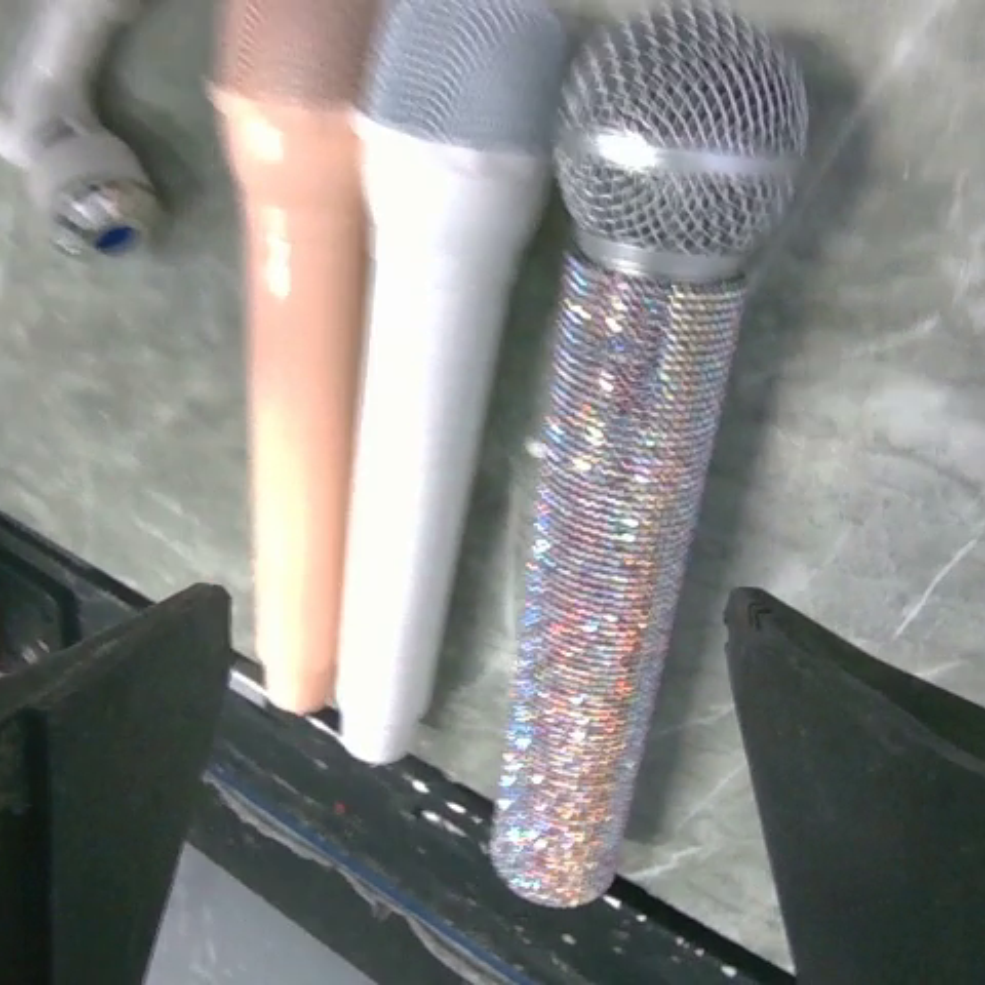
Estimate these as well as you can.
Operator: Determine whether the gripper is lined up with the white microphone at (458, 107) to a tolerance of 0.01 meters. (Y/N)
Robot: N
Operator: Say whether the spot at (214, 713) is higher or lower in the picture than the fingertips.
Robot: lower
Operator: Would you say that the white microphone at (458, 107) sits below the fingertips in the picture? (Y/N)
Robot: N
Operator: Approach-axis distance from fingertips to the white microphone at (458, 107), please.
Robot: 0.101 meters
